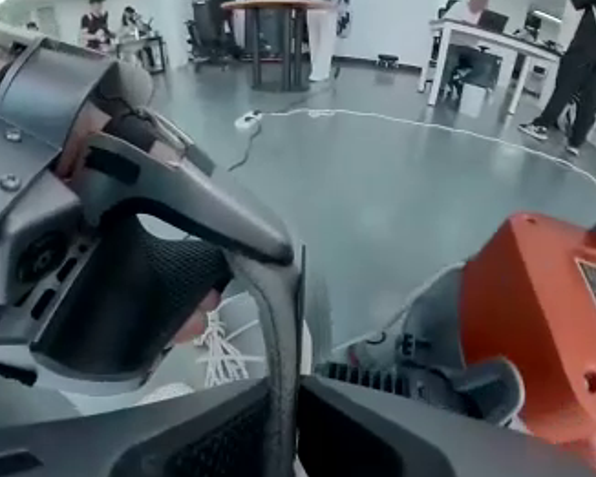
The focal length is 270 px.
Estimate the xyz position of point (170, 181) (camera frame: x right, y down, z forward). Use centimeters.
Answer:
(-3.9, -1.7, 7.9)

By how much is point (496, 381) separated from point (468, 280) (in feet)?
0.322

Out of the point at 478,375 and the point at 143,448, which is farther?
the point at 478,375

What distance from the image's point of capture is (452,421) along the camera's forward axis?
64 mm

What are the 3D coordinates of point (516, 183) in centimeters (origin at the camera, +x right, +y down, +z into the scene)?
(112.6, -28.3, 121.2)

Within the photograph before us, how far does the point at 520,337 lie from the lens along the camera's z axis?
12.4 cm

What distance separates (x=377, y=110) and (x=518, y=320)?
207.9 cm

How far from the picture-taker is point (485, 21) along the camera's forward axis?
71.28 inches

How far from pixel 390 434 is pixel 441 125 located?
7.057 feet

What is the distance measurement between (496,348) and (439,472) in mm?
128

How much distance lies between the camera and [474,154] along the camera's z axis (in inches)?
56.04

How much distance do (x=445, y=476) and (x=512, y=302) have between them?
0.132m

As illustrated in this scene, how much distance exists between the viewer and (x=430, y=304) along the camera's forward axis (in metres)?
0.230

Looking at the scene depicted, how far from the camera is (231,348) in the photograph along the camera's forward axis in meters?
0.472

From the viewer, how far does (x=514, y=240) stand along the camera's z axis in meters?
0.155

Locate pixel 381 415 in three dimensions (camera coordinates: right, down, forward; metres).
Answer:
(0.024, 0.051, 0.071)

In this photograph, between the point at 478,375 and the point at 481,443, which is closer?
the point at 481,443

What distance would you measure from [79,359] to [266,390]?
73 millimetres

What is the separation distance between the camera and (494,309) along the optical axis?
0.498 ft

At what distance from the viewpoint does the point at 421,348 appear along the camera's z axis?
0.682ft
